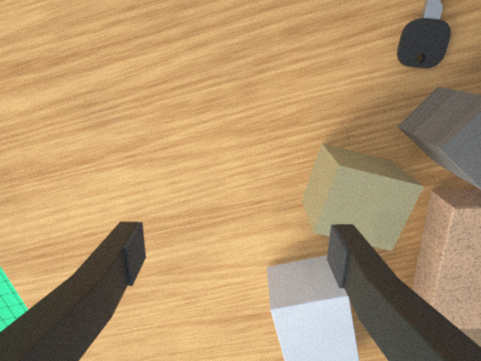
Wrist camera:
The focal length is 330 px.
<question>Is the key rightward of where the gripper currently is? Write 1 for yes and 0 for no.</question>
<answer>1</answer>
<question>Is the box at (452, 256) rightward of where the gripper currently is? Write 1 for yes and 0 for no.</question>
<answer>1</answer>
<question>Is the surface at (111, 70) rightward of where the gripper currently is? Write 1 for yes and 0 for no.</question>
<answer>0</answer>
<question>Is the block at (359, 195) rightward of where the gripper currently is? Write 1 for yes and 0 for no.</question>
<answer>1</answer>
